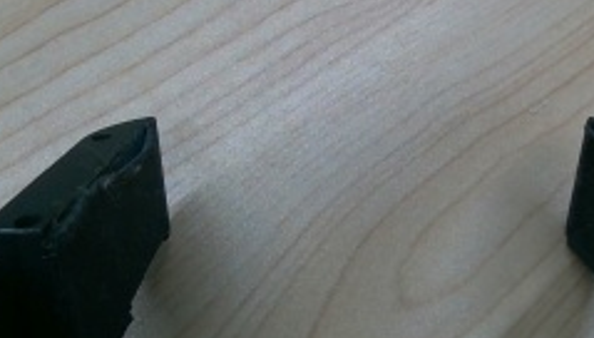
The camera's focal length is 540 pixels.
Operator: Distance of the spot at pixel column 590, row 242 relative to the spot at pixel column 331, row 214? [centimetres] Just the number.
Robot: 4.6
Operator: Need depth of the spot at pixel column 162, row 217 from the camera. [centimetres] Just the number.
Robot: 10.0
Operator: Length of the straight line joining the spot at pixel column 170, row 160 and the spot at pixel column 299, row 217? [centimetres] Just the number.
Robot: 2.9
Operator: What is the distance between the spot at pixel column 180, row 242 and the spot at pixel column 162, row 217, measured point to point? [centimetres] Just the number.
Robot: 0.6
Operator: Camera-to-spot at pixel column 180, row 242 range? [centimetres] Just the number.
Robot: 10.2
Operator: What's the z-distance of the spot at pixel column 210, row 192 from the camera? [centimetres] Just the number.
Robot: 10.6
